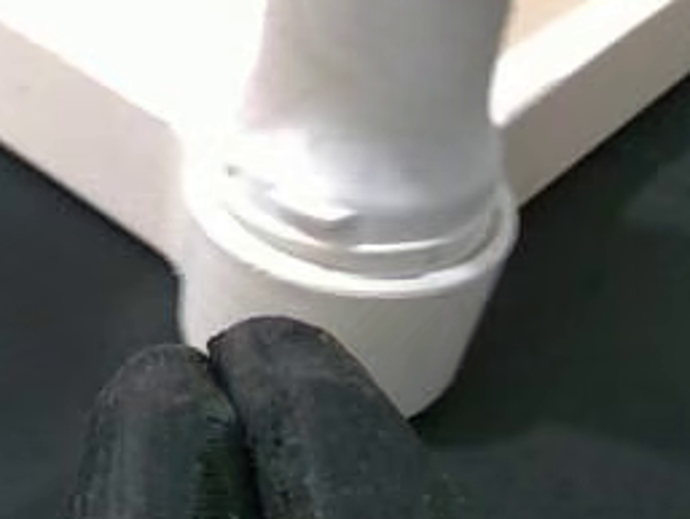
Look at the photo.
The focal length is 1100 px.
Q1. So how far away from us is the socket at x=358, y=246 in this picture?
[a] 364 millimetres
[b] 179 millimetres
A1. b

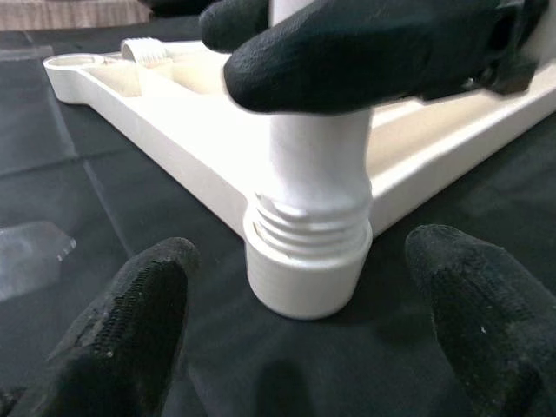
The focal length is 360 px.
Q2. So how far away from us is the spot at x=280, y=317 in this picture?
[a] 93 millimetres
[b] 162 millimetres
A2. b

